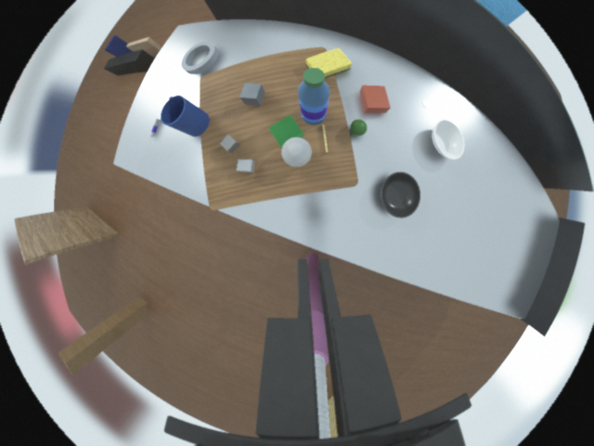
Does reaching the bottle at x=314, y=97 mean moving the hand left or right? Right.
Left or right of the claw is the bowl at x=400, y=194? Right.
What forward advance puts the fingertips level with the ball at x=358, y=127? 29.9 centimeters.
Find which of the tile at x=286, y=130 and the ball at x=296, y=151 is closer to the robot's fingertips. The ball.
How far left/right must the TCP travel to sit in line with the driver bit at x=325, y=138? Right by 5.1 centimeters.
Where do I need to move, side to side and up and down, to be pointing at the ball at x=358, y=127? Right by 11.3 centimeters / up by 8.2 centimeters.
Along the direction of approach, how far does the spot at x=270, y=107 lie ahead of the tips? 36.1 centimeters.
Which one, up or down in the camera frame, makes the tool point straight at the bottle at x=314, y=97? Up.
